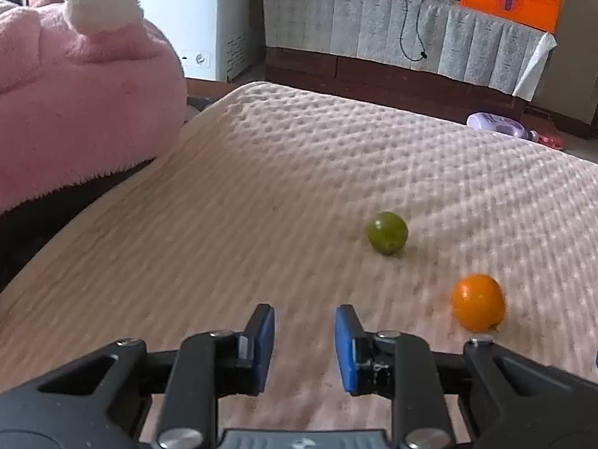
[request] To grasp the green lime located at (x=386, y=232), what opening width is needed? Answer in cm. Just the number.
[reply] 2.7
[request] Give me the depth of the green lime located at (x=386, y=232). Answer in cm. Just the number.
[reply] 26.8
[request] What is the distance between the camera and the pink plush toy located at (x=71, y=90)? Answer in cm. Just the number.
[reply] 23.7
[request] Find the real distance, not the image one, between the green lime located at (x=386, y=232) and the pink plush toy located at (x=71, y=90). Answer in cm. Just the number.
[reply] 22.9
